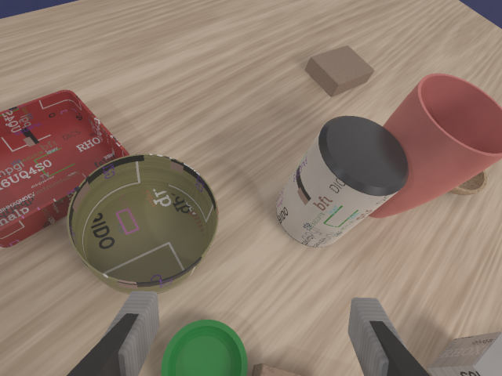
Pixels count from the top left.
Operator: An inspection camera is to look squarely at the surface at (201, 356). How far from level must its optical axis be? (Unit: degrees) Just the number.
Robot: 90
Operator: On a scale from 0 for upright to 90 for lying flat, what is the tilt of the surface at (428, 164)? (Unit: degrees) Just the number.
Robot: 1
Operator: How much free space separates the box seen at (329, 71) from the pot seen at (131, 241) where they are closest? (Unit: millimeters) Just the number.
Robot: 250
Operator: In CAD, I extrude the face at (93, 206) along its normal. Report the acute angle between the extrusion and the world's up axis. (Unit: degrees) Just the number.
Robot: 84
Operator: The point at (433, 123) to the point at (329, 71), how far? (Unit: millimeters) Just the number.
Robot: 222
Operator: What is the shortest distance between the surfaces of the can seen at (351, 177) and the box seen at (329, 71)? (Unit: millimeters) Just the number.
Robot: 152
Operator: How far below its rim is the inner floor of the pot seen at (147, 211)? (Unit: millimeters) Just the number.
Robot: 49
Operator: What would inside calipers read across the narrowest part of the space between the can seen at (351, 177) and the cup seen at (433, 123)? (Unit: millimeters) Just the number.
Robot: 5
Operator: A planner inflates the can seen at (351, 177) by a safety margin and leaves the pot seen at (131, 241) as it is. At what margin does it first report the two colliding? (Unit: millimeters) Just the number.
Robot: 68
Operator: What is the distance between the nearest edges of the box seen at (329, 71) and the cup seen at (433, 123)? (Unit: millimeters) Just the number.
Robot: 116
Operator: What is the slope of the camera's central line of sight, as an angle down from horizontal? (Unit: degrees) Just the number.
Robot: 56
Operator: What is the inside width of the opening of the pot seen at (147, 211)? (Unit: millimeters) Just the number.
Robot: 102
